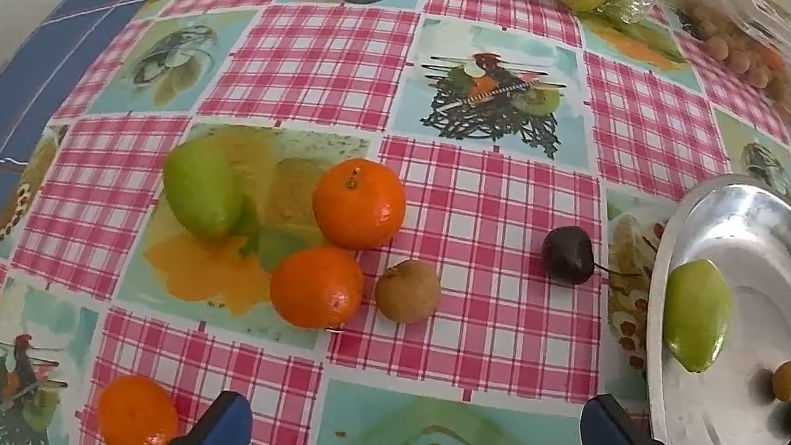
**Question:** A crop window starts centred on the image; to bring it closer to the green fruit near column 203, row 187, should it slide right or left?
a: right
b: left
**Answer:** b: left

**Question:** To tow the small brown fruit near column 407, row 290 over to the green fruit near column 203, row 187, which way should the robot drag it, left or right?
a: left
b: right
**Answer:** a: left

